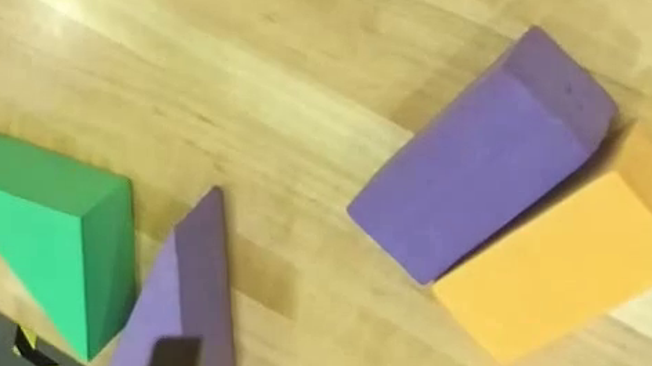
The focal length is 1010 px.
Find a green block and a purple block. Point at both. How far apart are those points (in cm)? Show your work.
Green block: at (49, 207), depth ≈ 39.2 cm
Purple block: at (521, 127), depth ≈ 28.5 cm
Gap across the image ≈ 16.0 cm
Depth gap = 39.2 − 28.5 = 10.7 cm
Total distance = √(gap across the image² + depth gap²) = √(16.0² + 10.7²) = 19.2 cm
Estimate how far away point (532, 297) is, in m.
0.313
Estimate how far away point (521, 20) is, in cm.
31.1
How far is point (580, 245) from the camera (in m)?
0.294
